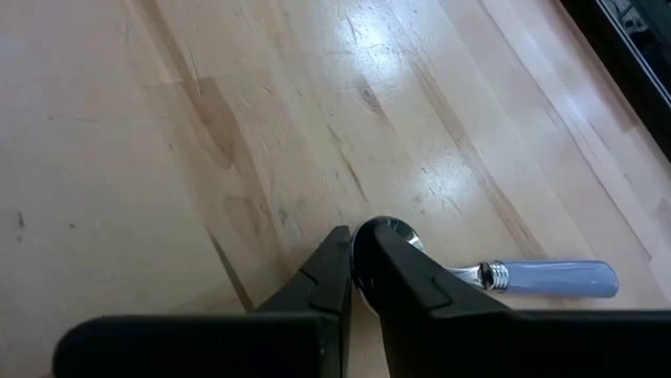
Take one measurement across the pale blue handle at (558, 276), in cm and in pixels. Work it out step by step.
Actual size ≈ 1.4 cm
Edges: (558, 260), (558, 294)
Size in pixels = 294 - 260 = 34 px
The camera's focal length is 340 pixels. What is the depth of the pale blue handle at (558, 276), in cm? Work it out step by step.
Distance from the camera = focal length * actual size / size in pixels = 340 * 1.4 / 34 = 14.0 cm
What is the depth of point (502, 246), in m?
0.135
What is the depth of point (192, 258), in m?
0.086
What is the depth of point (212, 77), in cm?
10.6
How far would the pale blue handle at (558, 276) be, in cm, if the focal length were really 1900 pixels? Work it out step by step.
Distance from the camera = focal length * actual size / size in pixels = 1900 * 1.4 / 34 = 78.2 cm
